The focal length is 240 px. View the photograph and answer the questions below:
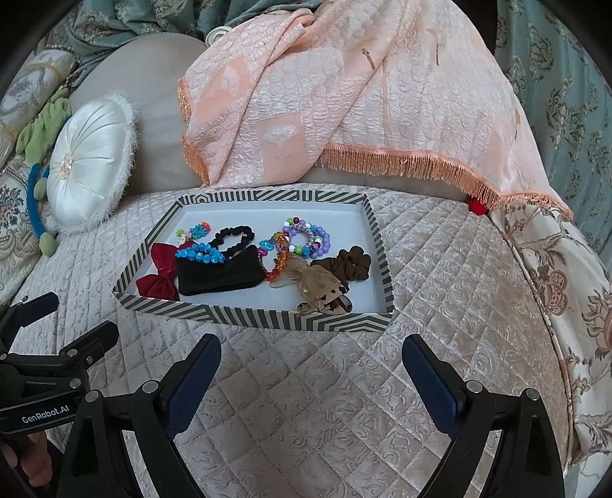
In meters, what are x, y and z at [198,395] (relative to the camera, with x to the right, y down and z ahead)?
(-0.045, 0.050, 0.080)

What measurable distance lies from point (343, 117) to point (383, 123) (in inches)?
2.96

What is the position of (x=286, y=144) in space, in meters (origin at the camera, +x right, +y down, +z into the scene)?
(-0.041, -0.243, 0.401)

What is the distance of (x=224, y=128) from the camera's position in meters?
0.396

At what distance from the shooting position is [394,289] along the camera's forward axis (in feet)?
0.893

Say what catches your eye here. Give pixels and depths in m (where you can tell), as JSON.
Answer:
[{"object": "striped tray", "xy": [245, 315], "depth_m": 0.216}, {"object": "tan mesh bow", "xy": [324, 286]}, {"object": "blue bead bracelet", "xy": [201, 253]}, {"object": "orange bead strand", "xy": [281, 260]}, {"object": "quilt", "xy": [314, 402], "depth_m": 0.182}]

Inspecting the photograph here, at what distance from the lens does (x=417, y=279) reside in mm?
281

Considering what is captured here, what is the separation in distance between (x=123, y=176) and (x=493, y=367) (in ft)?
2.399

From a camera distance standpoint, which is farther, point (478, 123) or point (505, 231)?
point (505, 231)

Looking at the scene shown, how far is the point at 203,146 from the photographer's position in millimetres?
420

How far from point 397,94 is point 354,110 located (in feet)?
0.306

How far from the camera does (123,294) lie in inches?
8.49

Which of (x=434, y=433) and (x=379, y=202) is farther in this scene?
(x=379, y=202)

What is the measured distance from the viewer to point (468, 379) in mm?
182

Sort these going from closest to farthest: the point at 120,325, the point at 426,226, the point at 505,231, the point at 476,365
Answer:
the point at 476,365
the point at 120,325
the point at 426,226
the point at 505,231

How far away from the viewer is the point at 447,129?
0.342 metres

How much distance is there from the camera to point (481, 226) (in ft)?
1.287

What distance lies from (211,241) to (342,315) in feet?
0.712
